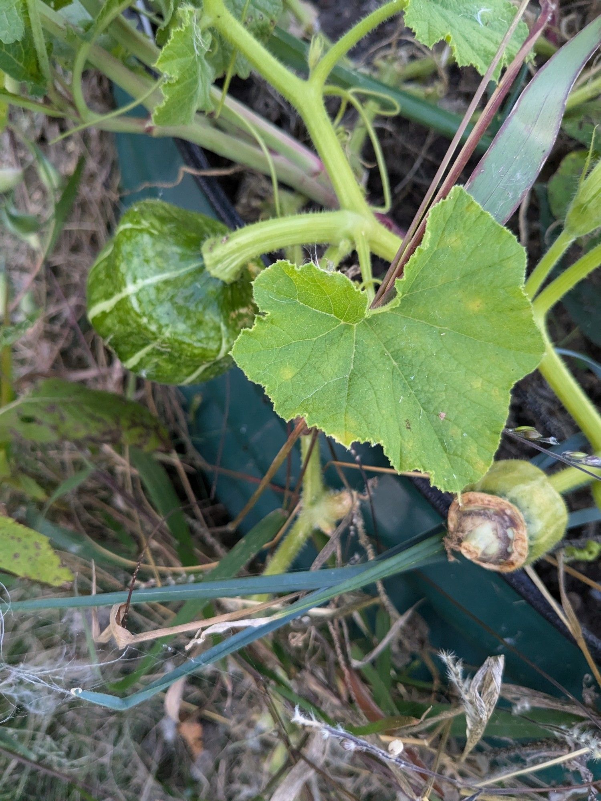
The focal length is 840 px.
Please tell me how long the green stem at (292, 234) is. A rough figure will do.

10 cm

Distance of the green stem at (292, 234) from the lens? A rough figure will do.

44 cm

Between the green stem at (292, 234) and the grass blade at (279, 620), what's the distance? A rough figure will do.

20 cm

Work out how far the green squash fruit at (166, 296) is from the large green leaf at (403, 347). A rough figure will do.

16 cm

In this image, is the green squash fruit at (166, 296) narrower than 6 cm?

No

